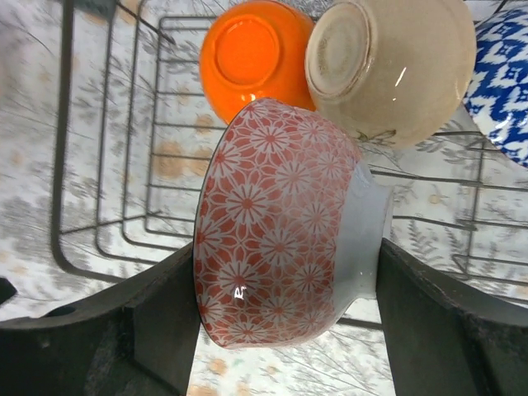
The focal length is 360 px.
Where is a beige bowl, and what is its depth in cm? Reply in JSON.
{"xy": [393, 47], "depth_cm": 20.0}
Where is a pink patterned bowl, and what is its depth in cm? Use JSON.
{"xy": [295, 208], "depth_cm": 11.8}
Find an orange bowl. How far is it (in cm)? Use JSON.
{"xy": [254, 45], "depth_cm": 26.6}
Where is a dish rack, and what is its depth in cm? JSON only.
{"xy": [125, 190], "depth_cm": 38.2}
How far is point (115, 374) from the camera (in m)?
0.07
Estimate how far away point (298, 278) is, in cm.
11.9
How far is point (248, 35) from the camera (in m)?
0.27
